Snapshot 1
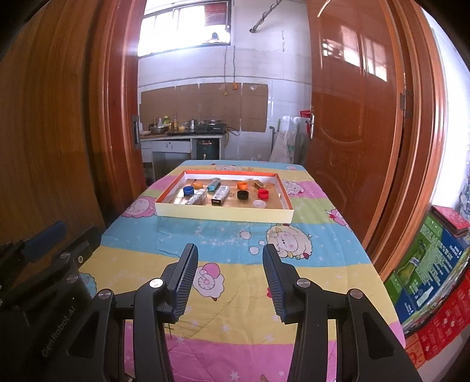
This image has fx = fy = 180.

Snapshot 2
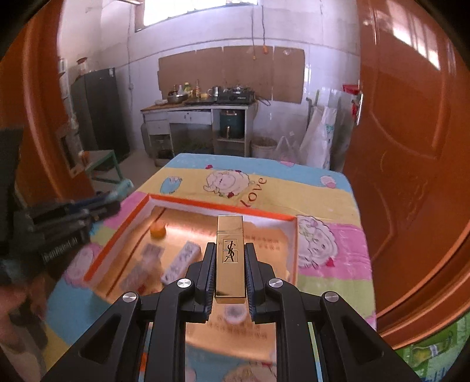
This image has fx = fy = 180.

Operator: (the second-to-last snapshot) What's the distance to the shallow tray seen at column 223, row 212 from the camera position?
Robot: 36.3 centimeters
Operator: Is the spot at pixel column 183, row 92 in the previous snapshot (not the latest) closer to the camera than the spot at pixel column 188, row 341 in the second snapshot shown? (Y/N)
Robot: N
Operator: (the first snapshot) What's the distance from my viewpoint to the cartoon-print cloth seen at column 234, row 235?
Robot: 33.0 centimeters
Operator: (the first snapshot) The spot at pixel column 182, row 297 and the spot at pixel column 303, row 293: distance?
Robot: 5.6 centimeters
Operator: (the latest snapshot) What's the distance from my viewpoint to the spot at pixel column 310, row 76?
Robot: 144.8 centimeters
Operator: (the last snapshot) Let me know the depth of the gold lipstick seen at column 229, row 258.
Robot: 10.5 centimeters
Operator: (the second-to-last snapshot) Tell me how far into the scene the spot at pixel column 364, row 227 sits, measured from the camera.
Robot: 57.6 centimeters
